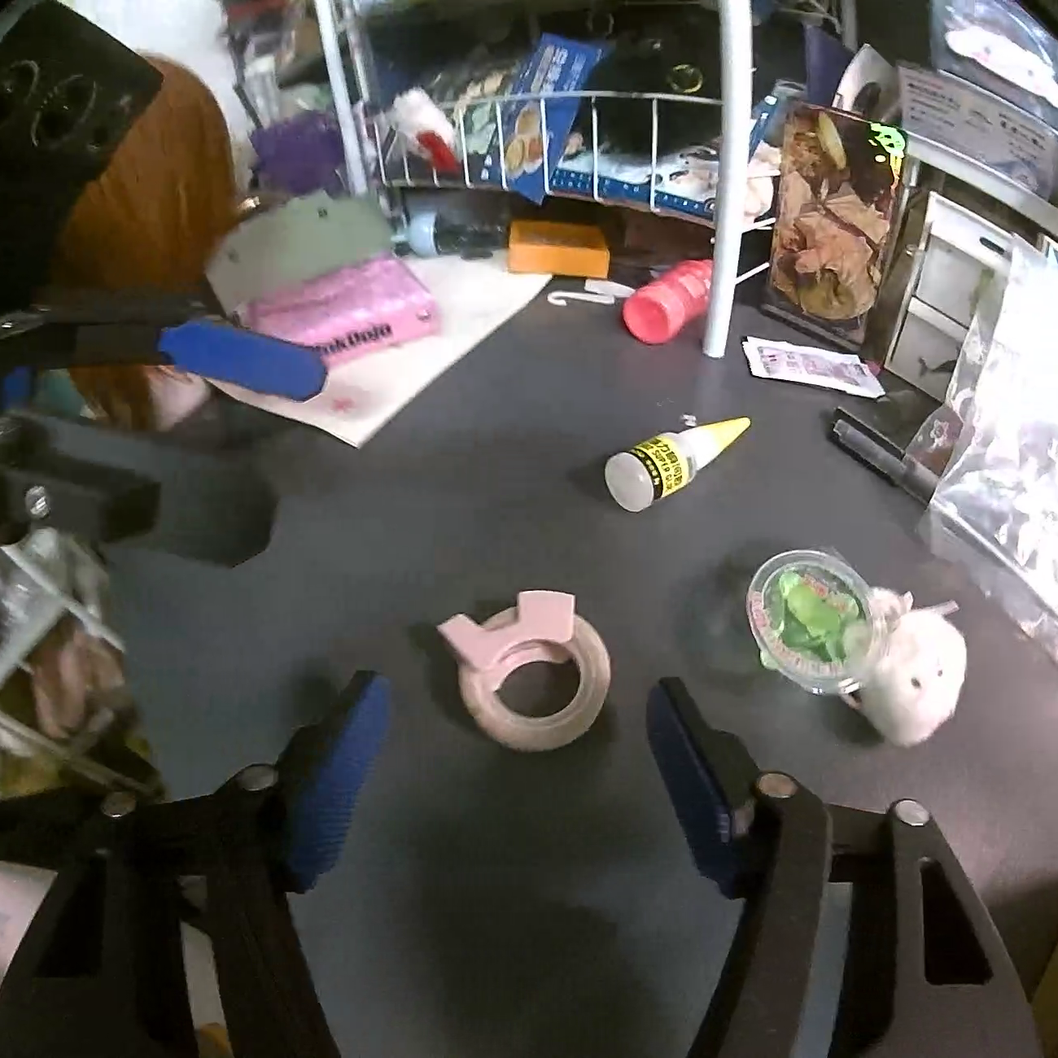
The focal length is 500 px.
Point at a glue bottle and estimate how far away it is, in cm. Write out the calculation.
Pixel: (668, 465)
Edge pixels: (668, 433), (692, 481)
Apparent size = sqrt((692 - 668)^2 + (481 - 433)^2) = 54 px
Physical size: about 2.0 cm
Depth = focal length * physical size / apparent size = 500 * 2.0 / 54 = 18.5 cm
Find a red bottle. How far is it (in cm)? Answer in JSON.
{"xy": [668, 302], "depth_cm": 23.4}
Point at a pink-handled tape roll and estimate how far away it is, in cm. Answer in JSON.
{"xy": [534, 672], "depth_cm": 15.0}
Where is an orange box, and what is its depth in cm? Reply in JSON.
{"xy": [558, 247], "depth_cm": 29.7}
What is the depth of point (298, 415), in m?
0.244
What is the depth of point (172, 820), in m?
0.063
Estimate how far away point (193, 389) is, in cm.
26.9
